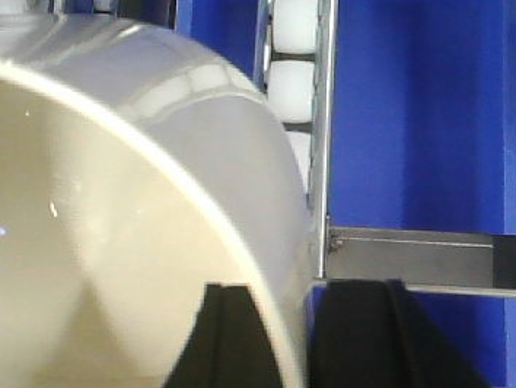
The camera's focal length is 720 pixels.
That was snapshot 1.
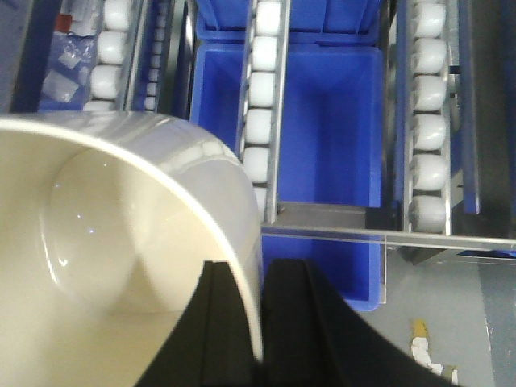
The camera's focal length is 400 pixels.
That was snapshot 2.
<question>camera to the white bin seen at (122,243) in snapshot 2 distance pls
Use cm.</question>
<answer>It's 17.7 cm away.</answer>
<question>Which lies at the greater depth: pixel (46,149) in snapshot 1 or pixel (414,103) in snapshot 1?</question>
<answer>It's pixel (414,103) in snapshot 1.</answer>
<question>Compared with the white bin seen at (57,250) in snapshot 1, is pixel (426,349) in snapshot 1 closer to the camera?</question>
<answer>yep</answer>
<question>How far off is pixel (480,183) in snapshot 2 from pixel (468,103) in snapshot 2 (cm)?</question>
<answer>7.4 cm or so.</answer>
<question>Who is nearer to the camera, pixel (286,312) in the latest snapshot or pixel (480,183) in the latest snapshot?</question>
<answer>Pixel (286,312) in the latest snapshot is closest.</answer>
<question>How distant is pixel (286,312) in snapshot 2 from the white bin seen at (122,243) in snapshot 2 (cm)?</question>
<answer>11.1 cm</answer>
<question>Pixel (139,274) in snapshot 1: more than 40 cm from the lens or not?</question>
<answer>nope</answer>
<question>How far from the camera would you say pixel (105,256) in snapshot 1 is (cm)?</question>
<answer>Pixel (105,256) in snapshot 1 sits about 17.9 cm away.</answer>
